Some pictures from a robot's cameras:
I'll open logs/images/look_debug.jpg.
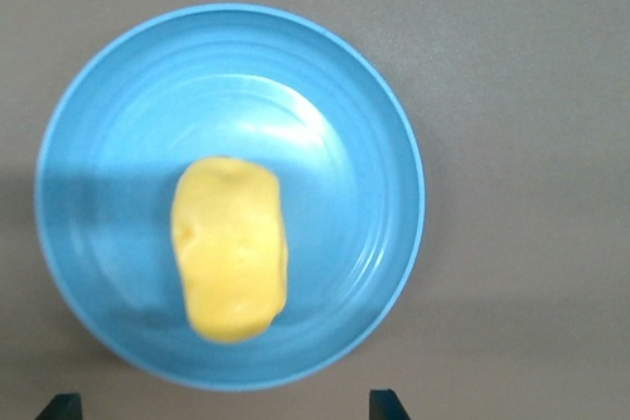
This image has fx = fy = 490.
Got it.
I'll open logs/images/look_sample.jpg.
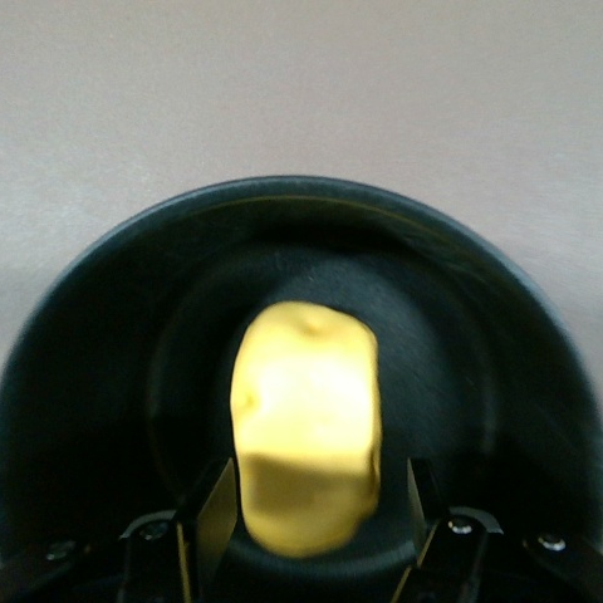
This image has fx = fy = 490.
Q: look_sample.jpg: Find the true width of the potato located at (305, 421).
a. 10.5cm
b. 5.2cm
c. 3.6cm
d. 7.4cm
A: b
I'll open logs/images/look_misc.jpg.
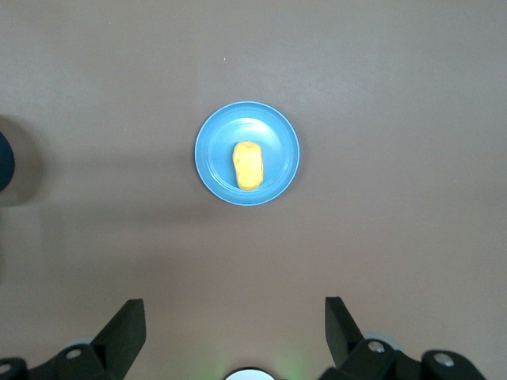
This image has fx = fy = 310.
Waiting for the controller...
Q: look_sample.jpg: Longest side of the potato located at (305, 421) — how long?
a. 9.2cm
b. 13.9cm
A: a
